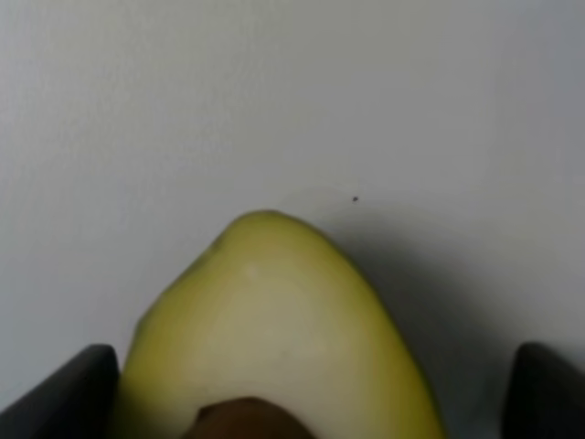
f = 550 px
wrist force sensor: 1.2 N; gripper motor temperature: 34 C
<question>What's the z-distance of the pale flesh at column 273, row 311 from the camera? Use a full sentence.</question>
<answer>The pale flesh at column 273, row 311 appears at a camera distance of 8.6 cm.</answer>
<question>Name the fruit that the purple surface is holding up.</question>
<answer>The surface is gray, not purple; an avocado half is on it.</answer>
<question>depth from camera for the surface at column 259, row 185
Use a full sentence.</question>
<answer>The distance between the lens and the surface at column 259, row 185 is 11.8 cm.</answer>
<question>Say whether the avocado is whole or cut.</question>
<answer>Cut in half</answer>
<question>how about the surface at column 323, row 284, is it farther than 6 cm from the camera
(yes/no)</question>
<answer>yes</answer>
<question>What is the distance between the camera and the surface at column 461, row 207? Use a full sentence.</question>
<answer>By my estimate, the surface at column 461, row 207 is 11.5 cm from the camera.</answer>
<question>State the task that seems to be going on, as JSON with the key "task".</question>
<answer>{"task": "reaching for or picking up an avocado half"}</answer>
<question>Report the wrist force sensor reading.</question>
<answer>The wrist force sensor reads 1.2 N.</answer>
